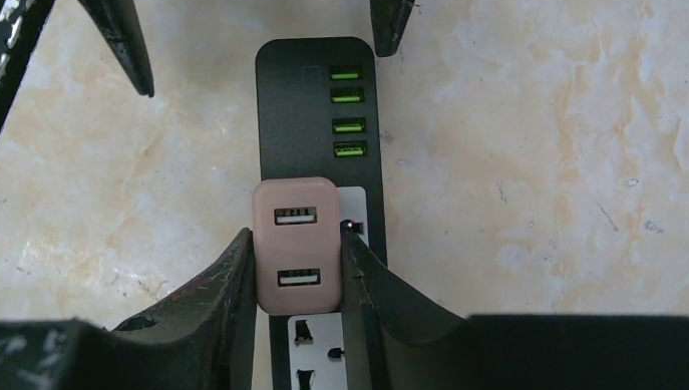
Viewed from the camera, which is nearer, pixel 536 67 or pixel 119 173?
pixel 119 173

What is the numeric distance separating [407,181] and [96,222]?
145 mm

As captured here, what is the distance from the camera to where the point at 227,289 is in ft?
0.305

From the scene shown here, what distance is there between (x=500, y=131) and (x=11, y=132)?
229mm

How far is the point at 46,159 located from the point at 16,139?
16 millimetres

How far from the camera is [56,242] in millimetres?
188

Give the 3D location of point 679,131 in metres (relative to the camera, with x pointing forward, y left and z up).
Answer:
(0.230, -0.171, 0.032)

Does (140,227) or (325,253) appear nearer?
(325,253)

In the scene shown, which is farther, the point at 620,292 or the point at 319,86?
the point at 620,292

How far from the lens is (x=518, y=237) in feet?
0.717

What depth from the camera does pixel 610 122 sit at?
22.4cm

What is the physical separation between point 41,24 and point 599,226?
28.3 cm

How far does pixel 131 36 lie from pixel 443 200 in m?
0.150

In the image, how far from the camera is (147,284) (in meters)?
0.194

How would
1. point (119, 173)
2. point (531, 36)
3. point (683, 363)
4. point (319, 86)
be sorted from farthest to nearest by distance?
point (531, 36) > point (119, 173) > point (319, 86) > point (683, 363)

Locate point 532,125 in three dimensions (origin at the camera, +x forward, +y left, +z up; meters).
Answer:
(0.218, -0.092, 0.034)

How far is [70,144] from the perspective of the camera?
0.188 m

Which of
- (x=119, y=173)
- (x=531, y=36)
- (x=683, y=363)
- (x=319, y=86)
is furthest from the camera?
(x=531, y=36)

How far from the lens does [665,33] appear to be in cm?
22.7

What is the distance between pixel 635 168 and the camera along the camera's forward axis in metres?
0.227

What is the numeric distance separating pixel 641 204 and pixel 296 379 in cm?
19.1

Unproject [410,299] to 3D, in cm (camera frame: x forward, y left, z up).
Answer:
(8.9, -1.3, -2.1)

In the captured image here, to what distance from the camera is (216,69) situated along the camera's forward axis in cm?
19.6
